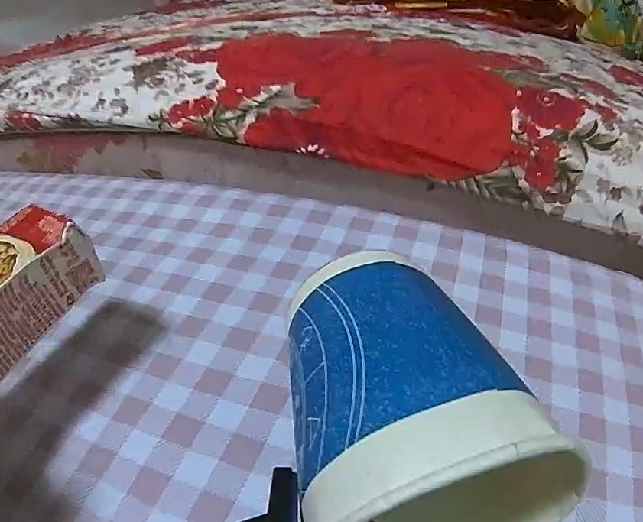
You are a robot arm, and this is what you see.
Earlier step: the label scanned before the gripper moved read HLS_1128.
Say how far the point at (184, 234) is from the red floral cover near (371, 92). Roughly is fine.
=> Looks like 17 cm.
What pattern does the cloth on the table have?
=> It has a checked gingham pattern.
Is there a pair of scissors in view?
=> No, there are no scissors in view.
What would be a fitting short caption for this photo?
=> Tilted paper cup above a tablecloth
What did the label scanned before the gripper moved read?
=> The scanned label read HLS_1128.
